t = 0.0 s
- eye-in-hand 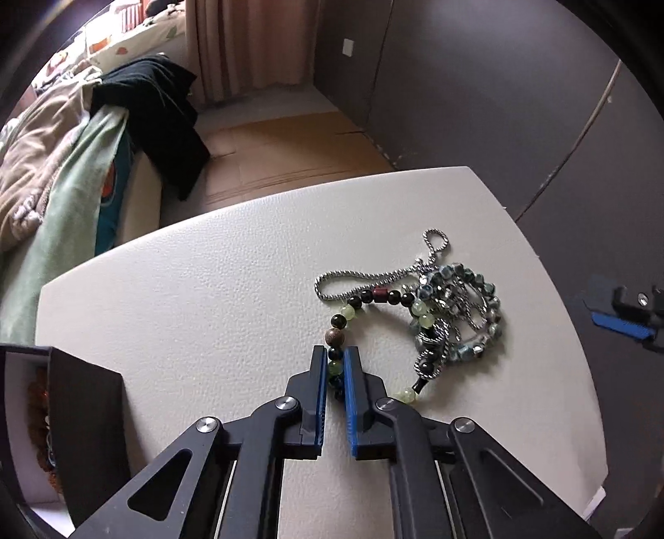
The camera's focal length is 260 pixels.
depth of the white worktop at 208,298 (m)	0.13
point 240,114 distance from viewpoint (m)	1.01
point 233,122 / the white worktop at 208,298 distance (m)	1.22
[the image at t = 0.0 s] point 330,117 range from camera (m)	1.03
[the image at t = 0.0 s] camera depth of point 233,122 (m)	0.97
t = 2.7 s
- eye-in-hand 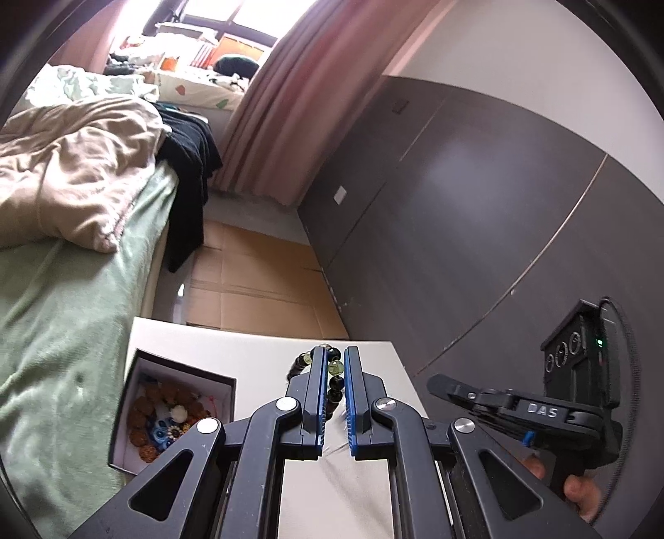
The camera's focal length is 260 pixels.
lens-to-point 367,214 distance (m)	1.17
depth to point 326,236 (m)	1.43
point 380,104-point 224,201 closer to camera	point 380,104
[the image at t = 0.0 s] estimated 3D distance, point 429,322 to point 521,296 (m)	0.10
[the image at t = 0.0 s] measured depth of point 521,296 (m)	0.15
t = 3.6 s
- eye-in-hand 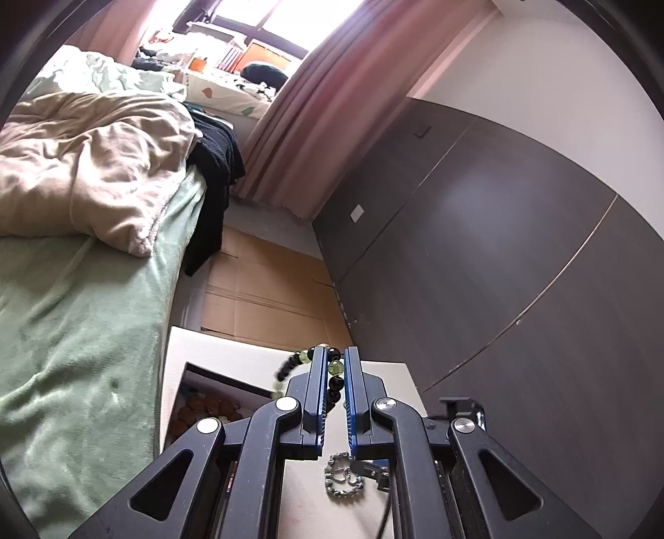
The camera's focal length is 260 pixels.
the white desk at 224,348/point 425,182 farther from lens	point 425,182
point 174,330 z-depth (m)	0.28
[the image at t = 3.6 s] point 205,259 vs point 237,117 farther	point 237,117
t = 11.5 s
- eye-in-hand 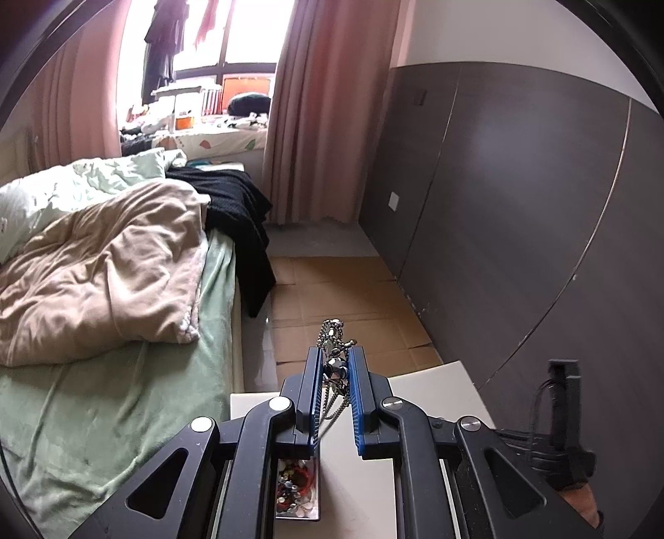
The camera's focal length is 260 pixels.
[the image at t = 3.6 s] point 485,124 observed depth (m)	0.81
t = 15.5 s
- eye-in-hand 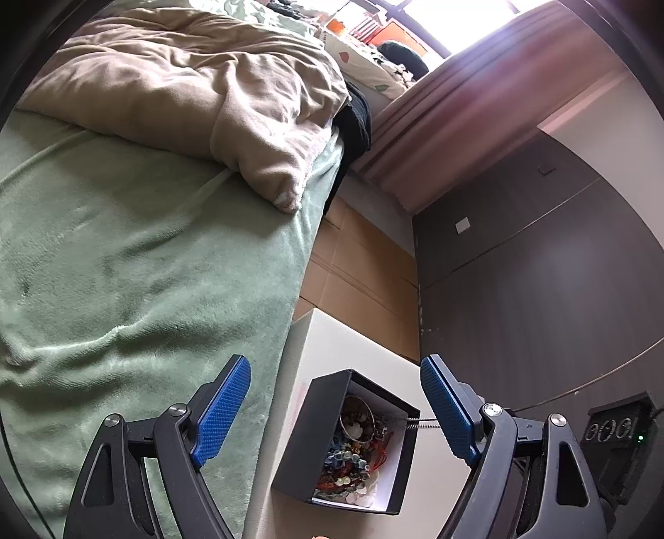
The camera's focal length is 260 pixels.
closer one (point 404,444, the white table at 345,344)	point 404,444
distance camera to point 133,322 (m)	0.16
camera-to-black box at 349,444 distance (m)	0.21
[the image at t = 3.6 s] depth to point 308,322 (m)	1.12
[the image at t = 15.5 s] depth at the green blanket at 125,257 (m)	0.17
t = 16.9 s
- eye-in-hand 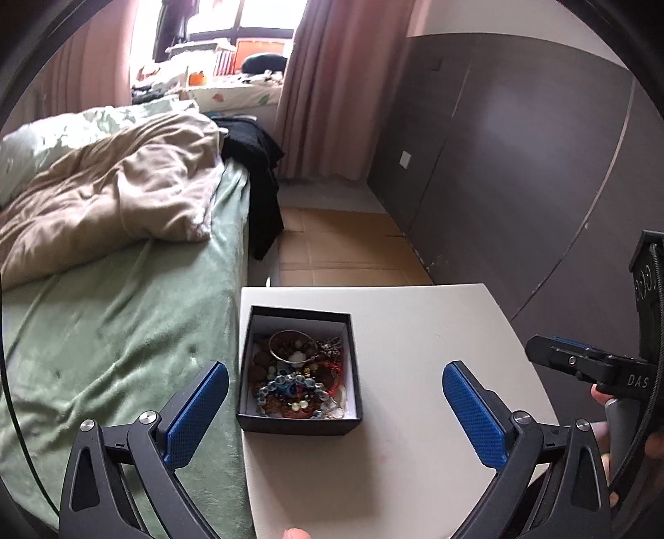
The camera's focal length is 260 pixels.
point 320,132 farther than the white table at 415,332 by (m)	1.03
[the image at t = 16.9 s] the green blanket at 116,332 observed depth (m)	0.24
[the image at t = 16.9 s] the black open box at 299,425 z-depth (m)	0.19
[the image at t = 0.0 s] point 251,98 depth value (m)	1.10
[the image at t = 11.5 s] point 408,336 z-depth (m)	1.10
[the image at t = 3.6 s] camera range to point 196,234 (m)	0.80
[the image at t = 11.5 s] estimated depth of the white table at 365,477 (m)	0.29
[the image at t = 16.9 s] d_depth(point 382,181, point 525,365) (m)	1.22
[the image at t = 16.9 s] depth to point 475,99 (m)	0.71
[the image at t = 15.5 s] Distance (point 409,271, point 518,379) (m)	0.86
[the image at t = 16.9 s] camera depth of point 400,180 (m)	1.35
